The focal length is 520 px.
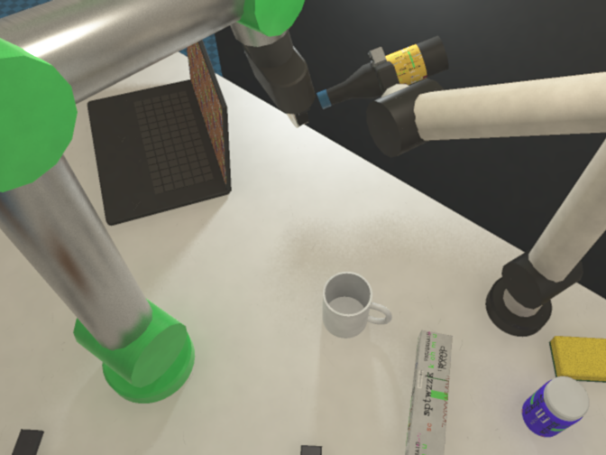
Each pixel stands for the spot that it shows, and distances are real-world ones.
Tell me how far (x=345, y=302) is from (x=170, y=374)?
0.293 m

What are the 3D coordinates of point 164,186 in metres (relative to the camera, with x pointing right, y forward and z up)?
(-0.261, 1.001, 0.078)

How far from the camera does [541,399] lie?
0.687 meters

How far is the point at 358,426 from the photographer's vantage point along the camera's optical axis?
0.757m

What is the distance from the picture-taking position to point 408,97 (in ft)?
2.097

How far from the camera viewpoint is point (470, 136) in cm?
60.7

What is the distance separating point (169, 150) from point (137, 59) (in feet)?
1.991

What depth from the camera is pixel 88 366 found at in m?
0.821

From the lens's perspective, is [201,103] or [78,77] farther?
[201,103]

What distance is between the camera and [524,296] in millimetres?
742

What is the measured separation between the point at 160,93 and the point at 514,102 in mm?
821

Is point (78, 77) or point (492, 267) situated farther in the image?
point (492, 267)

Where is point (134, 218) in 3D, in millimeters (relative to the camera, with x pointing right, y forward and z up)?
(-306, 968, 17)

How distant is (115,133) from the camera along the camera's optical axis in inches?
42.65

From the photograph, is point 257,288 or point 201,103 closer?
point 257,288

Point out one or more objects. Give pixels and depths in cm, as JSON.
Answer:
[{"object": "mug", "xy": [349, 301], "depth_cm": 86.6}, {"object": "jar", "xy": [555, 406], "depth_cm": 66.3}, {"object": "laptop", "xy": [162, 144], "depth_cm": 106.3}, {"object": "sponge", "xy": [587, 358], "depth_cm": 77.5}]

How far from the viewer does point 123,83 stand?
118.6 centimetres

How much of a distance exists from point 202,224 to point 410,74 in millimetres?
458
